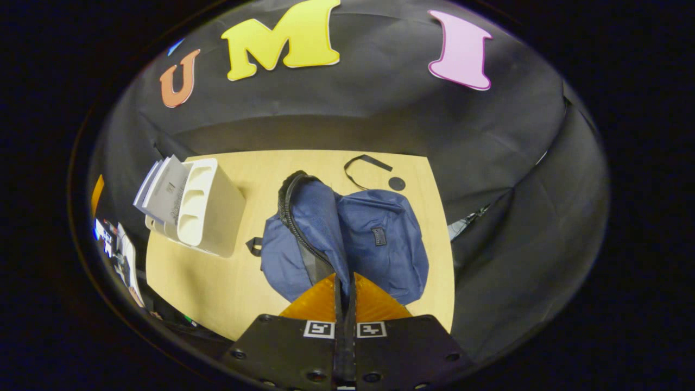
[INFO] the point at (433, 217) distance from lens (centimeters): 48.3
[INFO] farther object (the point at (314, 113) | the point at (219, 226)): point at (314, 113)
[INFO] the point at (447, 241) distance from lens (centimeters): 44.4
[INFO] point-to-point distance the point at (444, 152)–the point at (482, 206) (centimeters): 42.2
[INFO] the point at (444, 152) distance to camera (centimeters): 53.6
